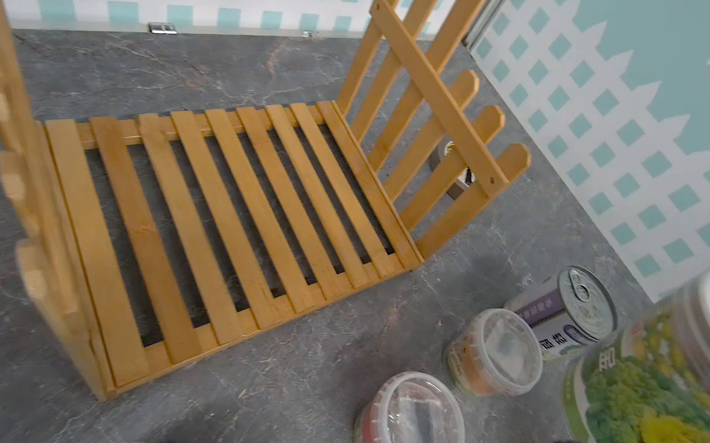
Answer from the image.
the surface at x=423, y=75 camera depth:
34.4 cm
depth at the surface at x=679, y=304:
17.1 cm
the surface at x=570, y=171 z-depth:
70.1 cm
